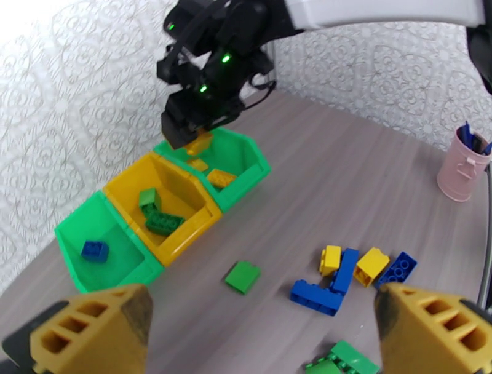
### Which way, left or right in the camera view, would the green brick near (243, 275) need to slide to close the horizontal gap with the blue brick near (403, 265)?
Right

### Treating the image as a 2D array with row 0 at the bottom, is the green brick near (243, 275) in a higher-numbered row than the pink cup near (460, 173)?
No

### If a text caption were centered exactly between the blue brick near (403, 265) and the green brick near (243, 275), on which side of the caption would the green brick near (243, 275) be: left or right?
Left

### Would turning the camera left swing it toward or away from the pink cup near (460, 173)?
Away from

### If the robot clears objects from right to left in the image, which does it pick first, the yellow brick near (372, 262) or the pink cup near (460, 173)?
The pink cup

